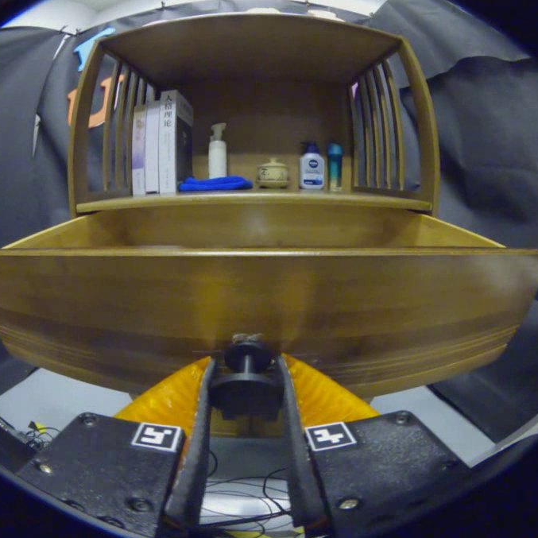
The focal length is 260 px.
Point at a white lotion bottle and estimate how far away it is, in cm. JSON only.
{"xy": [311, 167], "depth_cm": 57.3}
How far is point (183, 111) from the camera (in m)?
0.473
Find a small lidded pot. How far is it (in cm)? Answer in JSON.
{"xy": [272, 173], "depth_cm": 54.5}
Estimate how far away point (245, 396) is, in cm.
10.0
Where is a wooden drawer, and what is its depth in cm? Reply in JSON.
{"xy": [252, 303], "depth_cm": 13.3}
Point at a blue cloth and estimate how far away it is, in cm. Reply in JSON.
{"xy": [214, 183], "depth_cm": 49.1}
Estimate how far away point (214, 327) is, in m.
0.136
